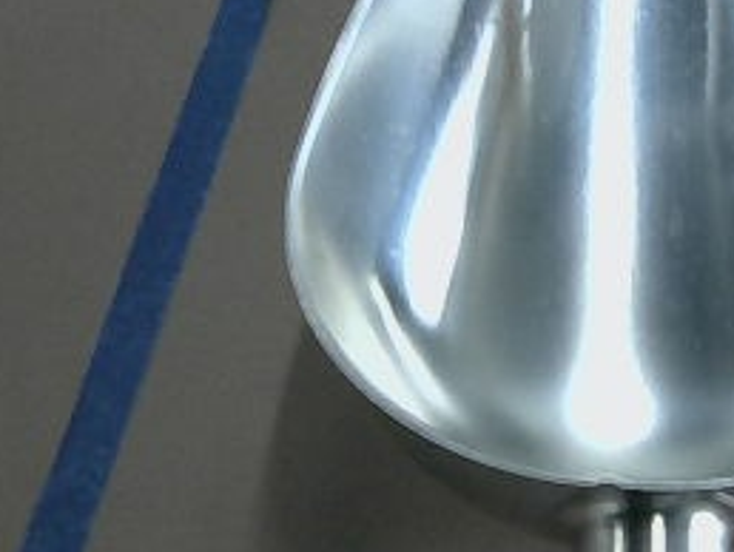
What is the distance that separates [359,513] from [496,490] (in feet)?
0.15

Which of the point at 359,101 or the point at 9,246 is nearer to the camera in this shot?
the point at 359,101

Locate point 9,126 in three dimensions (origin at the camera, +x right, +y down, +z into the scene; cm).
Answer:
(-6.3, -2.7, 25.0)

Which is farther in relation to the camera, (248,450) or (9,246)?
(9,246)

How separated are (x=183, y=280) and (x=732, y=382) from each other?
95 millimetres

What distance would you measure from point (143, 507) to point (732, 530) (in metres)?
0.10

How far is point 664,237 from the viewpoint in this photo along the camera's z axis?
0.20 m

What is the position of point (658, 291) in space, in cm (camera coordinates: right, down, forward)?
(4.4, 0.2, 19.6)

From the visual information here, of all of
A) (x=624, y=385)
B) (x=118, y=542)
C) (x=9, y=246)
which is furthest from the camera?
(x=9, y=246)

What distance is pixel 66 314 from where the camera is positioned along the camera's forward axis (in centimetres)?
23.1

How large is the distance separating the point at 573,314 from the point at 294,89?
2.93 inches

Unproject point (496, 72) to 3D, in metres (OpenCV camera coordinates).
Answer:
(0.021, -0.033, 0.215)

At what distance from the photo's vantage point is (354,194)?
20.2cm

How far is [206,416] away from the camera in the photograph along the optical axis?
0.718ft

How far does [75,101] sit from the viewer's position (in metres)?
0.25

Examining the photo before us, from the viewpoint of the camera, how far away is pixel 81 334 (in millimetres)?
229

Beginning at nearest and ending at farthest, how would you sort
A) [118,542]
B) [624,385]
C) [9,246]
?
[624,385]
[118,542]
[9,246]

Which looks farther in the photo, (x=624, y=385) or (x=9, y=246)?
(x=9, y=246)

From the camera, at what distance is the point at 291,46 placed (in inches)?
9.67

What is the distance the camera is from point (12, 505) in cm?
21.9

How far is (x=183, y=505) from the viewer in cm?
21.3

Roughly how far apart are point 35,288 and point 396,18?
0.08 meters

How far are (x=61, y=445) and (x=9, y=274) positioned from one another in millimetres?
33
